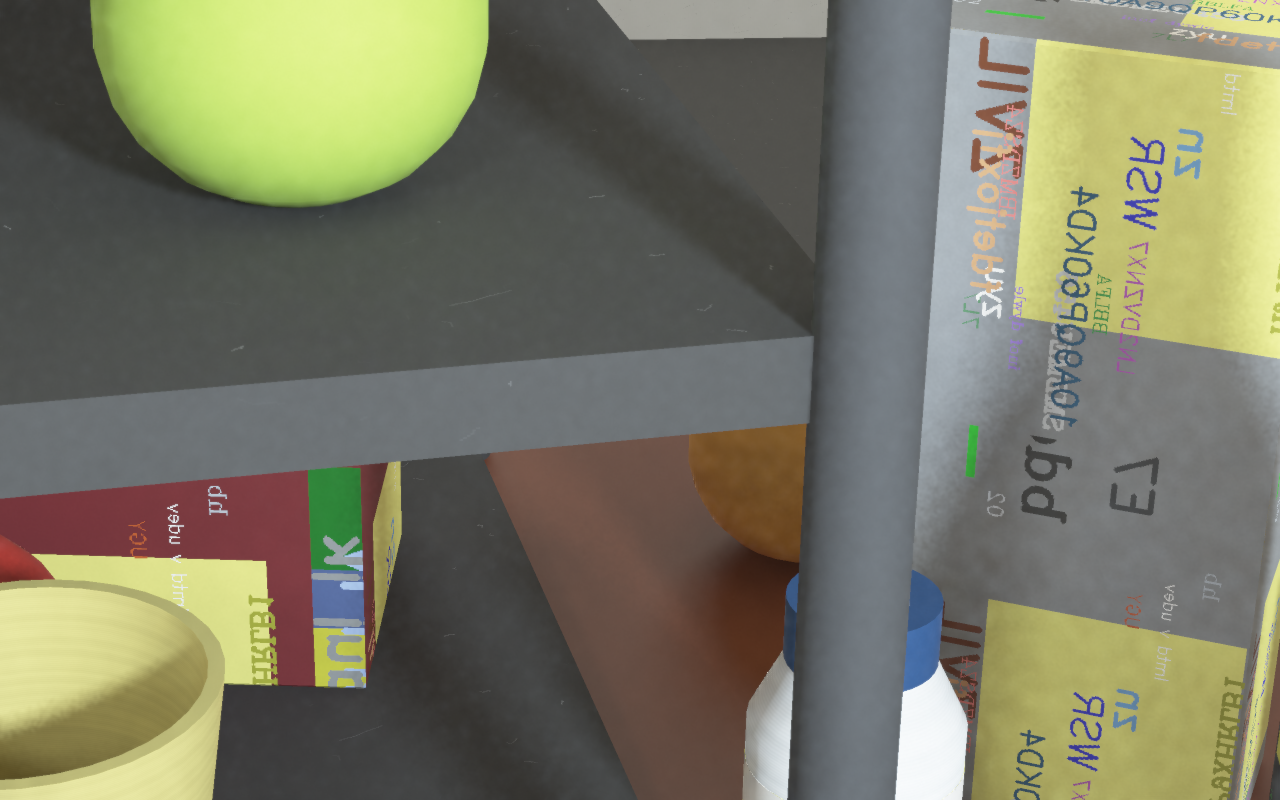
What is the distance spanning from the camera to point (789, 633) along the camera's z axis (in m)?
0.508

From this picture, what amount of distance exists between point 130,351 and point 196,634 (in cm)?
10.7

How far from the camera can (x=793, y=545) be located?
0.684 meters

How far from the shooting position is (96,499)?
0.597 m

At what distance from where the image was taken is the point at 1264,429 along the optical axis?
517mm

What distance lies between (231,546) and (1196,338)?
0.727ft

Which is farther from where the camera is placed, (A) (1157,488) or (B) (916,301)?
(A) (1157,488)

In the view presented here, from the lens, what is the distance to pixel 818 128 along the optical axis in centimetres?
380.9

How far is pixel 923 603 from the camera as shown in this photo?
1.667 feet

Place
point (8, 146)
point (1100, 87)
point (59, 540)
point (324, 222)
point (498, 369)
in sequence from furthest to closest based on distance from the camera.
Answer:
point (59, 540) → point (1100, 87) → point (8, 146) → point (324, 222) → point (498, 369)

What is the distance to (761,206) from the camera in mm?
444

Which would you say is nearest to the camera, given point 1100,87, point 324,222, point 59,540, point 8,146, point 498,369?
point 498,369

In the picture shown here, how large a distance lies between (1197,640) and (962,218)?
0.099m

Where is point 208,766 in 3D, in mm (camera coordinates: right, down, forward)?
(-75, 64, 466)

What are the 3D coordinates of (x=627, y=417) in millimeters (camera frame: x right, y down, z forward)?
(-2, 3, 393)

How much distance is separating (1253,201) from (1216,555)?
0.245 feet

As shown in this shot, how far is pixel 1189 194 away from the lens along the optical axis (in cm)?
50.4

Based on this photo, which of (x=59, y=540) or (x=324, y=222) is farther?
(x=59, y=540)

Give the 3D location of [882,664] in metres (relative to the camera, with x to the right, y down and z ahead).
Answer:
(0.037, 0.041, 0.413)

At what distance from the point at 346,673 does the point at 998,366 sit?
176mm

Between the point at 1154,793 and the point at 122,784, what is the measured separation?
225 millimetres

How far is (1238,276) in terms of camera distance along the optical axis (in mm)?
507

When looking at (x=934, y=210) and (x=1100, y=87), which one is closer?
(x=934, y=210)
